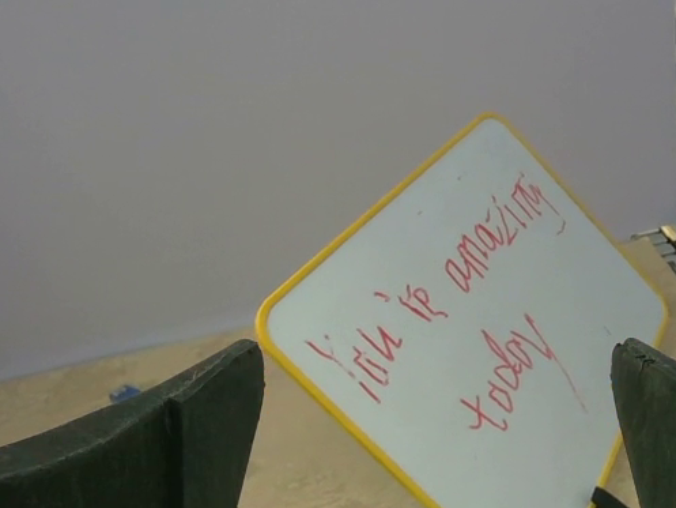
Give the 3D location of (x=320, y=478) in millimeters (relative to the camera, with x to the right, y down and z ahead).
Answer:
(-16, 214, 562)

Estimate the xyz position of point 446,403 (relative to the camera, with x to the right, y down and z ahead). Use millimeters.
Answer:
(75, 103, 395)

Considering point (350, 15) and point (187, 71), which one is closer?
point (350, 15)

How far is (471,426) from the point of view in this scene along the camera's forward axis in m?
0.39

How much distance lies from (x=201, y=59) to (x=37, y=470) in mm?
687

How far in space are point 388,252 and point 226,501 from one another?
1.039 ft

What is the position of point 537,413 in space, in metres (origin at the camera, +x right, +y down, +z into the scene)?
(0.151, 0.121, 0.424)

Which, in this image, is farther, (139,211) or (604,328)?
(139,211)

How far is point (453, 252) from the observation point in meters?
0.46

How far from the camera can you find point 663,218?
734 millimetres

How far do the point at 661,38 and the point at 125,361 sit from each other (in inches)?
31.74

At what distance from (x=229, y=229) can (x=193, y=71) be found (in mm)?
198

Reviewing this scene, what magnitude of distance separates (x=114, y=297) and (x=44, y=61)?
0.31 m

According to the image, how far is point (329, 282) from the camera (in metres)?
0.40

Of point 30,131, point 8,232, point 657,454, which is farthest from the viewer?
point 8,232

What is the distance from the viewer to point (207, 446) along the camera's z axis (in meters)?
0.12

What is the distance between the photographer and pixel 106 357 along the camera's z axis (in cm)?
91.1

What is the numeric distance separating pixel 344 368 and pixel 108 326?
24.46 inches

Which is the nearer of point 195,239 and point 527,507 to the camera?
point 527,507

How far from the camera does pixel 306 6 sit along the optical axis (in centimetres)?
66.6

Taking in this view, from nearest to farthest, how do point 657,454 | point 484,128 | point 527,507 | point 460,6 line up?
point 657,454, point 527,507, point 484,128, point 460,6

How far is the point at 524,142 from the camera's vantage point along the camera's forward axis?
0.56m

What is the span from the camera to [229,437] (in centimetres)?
12.8
